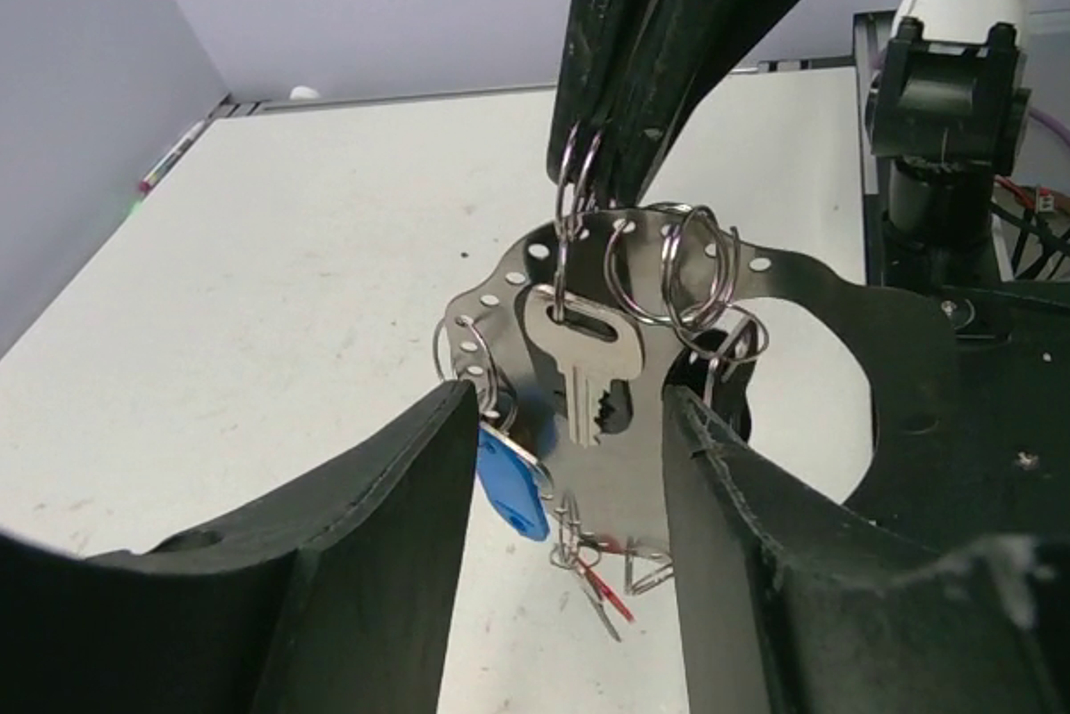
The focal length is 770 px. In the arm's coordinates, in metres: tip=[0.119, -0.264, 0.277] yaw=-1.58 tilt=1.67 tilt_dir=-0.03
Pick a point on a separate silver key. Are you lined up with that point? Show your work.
Separate silver key: pixel (595, 362)
Going straight down, the gripper lands at: (593, 472)
Offset right in the image ≈ 0.006 m
Offset up in the image ≈ 0.006 m
Image right, in the arm's axes = (cos(yaw), sin(yaw)) = (cos(-1.58), sin(-1.58)) = (-0.009, -1.000)
Image up, in the arm's axes = (-sin(yaw), cos(yaw)) = (1.000, -0.009)
Move = offset right × image right + offset up × image up = 0.006 × (-0.009, -1.000) + 0.006 × (1.000, -0.009) = (0.006, -0.006) m
Target = tip + move = (0.119, -0.264) + (0.006, -0.006) = (0.125, -0.270) m
Length of the move = √(0.006² + (-0.006)²) = 0.008 m
Lined up (within 0.02 m)? 0.008 < 0.02, so yes
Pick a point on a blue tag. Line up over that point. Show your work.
Blue tag: pixel (495, 474)
Going straight down, the gripper lands at: (593, 472)
Offset right in the image ≈ -0.024 m
Offset up in the image ≈ 0.007 m
Image right, in the arm's axes = (cos(yaw), sin(yaw)) = (cos(-1.58), sin(-1.58)) = (-0.009, -1.000)
Image up, in the arm's axes = (-sin(yaw), cos(yaw)) = (1.000, -0.009)
Move = offset right × image right + offset up × image up = -0.024 × (-0.009, -1.000) + 0.007 × (1.000, -0.009) = (0.007, 0.024) m
Target = tip + move = (0.119, -0.264) + (0.007, 0.024) = (0.126, -0.240) m
Length of the move = √(0.007² + 0.024²) = 0.025 m
Already lined up (within 0.02 m)? 0.025 ≥ 0.02, so no
